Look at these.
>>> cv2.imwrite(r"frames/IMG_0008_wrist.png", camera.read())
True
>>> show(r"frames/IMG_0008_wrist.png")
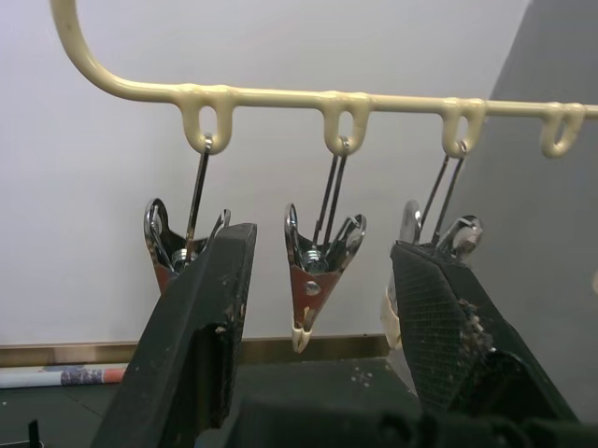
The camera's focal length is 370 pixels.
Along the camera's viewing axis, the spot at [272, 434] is four centimetres out.
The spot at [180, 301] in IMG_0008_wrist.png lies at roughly seven centimetres from the camera.
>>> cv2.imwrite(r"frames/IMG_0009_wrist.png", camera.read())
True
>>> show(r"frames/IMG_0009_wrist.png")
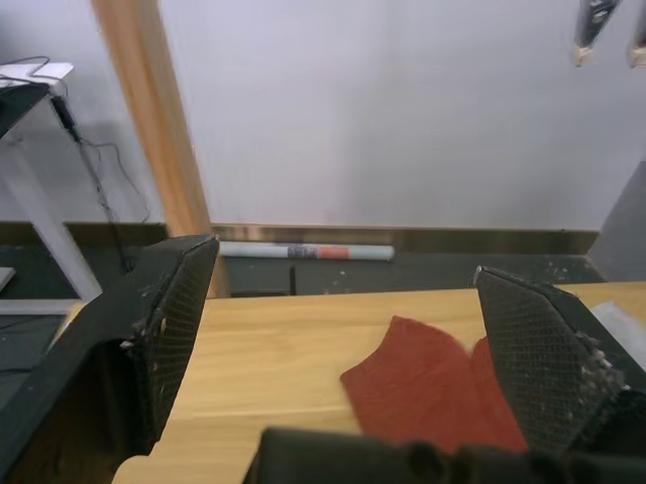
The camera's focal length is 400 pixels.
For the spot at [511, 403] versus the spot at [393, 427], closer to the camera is the spot at [511, 403].
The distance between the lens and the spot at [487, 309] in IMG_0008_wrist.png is seven centimetres.
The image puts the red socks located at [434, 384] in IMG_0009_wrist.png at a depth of twenty-eight centimetres.
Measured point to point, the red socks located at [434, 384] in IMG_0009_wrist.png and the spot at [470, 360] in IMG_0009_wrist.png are three centimetres apart.
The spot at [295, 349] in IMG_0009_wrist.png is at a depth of thirty-three centimetres.
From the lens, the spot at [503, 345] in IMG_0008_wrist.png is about six centimetres away.
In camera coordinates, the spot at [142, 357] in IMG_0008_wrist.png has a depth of six centimetres.
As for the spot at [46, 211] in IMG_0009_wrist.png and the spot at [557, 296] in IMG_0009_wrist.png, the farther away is the spot at [46, 211] in IMG_0009_wrist.png.
